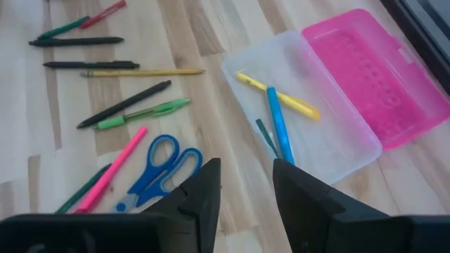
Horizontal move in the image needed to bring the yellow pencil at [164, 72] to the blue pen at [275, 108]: right.
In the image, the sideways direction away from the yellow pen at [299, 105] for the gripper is left.
